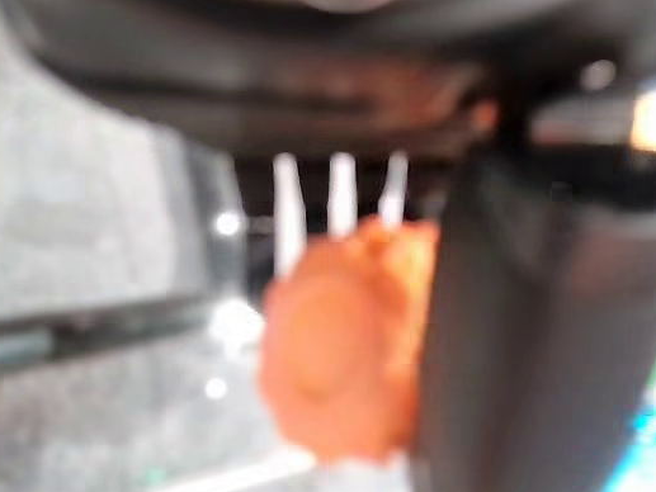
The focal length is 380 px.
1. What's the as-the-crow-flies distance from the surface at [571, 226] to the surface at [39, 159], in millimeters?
roughly 641 mm
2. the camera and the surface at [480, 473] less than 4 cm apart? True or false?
false
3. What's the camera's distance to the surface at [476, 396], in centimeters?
roughly 6 cm
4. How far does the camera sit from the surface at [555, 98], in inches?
roughly 2 in
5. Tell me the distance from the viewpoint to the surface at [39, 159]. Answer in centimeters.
roughly 53 cm
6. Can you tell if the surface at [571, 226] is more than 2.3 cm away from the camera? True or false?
true
